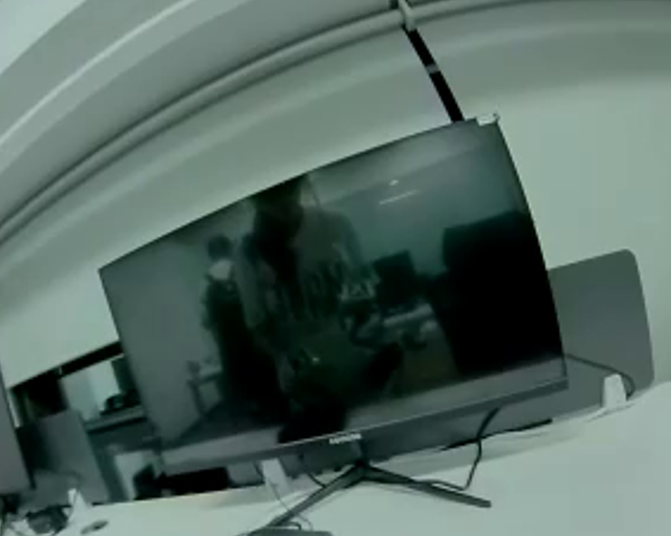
### What's the camera depth reading for the spot at (544, 231)? [millimeters] No need to be exact.
835 millimetres.

### The spot at (214, 110): how much farther than the spot at (494, 432)? [millimeters] No need to be exact.
435 millimetres.

### Work out how far the spot at (302, 506) is from the camera's viewpoint. [millimeters] No need to be exact.
433 millimetres.

### distance from camera to the spot at (107, 74)? [millimeters] No need to be exact.
790 millimetres.

### What distance separates the spot at (501, 477) from the camera? [millimeters] No need to be exact.
413 millimetres.

